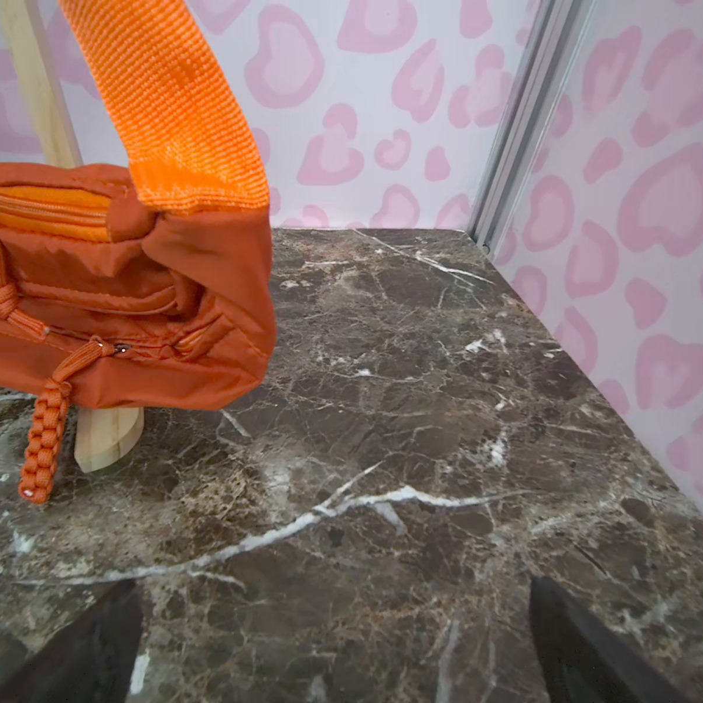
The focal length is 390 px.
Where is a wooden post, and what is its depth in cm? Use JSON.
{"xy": [108, 435], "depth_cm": 20.4}
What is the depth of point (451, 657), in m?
0.163
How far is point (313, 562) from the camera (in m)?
0.184
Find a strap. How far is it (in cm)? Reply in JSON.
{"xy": [178, 118], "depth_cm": 10.3}
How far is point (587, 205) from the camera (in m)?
0.367
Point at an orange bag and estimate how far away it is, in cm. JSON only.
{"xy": [80, 286], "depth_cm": 16.7}
